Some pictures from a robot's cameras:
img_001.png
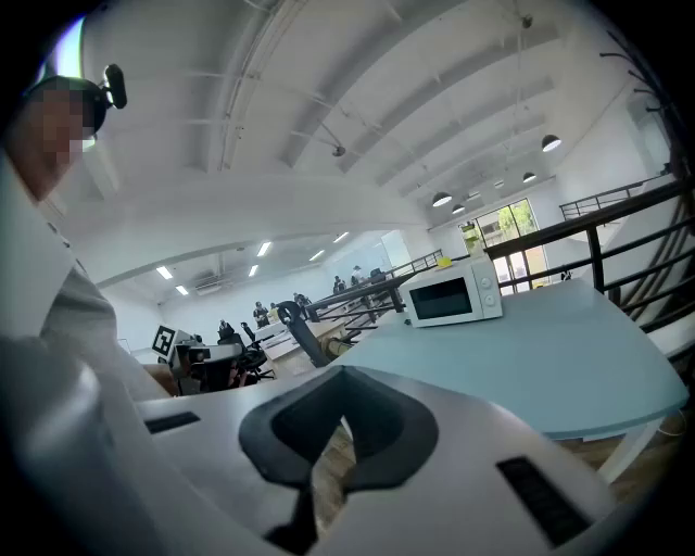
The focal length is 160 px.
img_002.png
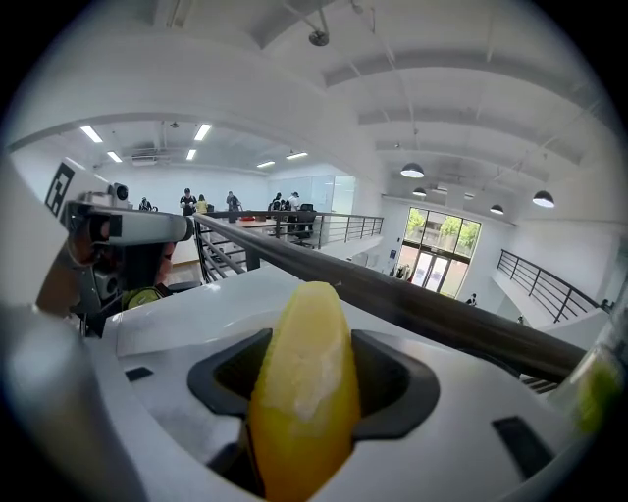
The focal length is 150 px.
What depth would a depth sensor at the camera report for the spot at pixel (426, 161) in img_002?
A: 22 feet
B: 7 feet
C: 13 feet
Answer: C
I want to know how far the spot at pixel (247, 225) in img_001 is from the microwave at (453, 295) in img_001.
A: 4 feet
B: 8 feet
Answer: B
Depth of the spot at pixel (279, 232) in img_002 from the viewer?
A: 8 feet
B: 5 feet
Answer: A
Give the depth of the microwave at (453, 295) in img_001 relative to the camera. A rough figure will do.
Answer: 2 feet
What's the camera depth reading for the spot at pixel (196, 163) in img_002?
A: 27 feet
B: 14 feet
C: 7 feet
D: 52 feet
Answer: B
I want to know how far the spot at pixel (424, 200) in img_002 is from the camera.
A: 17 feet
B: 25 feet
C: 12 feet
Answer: A
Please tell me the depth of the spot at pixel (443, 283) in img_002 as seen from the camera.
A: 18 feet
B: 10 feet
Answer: A
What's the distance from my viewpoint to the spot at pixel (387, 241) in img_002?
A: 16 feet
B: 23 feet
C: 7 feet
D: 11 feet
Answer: B
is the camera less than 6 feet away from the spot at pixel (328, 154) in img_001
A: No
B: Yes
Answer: A
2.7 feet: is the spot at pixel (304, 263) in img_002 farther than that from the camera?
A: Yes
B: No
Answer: B
